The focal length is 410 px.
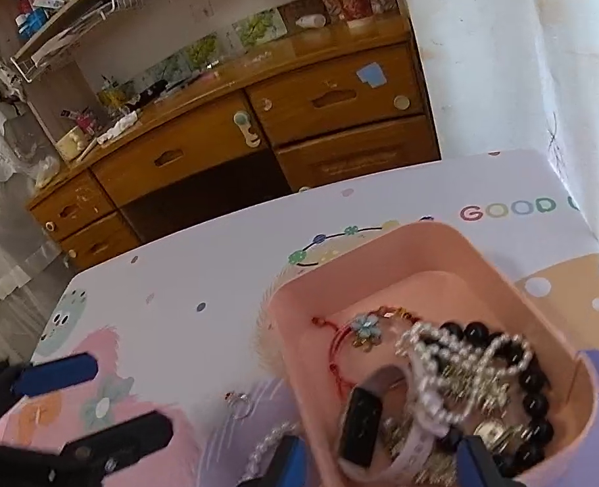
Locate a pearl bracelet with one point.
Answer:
(267, 447)

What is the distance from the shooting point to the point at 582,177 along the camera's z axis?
244 millimetres

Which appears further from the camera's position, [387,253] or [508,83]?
[508,83]

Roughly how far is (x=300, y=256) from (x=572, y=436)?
10.20 inches

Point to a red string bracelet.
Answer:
[337,341]

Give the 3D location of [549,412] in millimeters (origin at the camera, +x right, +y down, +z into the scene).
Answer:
(125, 81, 161)

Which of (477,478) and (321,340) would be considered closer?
(477,478)

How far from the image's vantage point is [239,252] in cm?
40.2

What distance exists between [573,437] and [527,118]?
0.356 meters

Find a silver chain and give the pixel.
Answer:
(445,362)

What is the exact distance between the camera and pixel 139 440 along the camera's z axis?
147 mm

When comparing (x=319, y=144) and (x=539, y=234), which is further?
(x=319, y=144)

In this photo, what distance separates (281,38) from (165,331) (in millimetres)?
1082

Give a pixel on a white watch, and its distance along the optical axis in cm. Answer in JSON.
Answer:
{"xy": [379, 421], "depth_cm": 20.1}

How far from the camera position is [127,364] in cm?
35.0

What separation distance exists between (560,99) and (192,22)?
129.9 cm

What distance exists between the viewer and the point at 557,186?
30.2cm

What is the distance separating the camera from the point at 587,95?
0.636ft

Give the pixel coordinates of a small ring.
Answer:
(239, 405)

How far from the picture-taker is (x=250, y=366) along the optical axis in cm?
28.3

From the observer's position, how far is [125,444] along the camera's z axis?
0.461 ft

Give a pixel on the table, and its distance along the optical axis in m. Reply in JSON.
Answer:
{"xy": [169, 296], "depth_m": 0.401}

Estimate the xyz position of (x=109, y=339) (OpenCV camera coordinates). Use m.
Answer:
(-0.211, 0.091, 0.398)
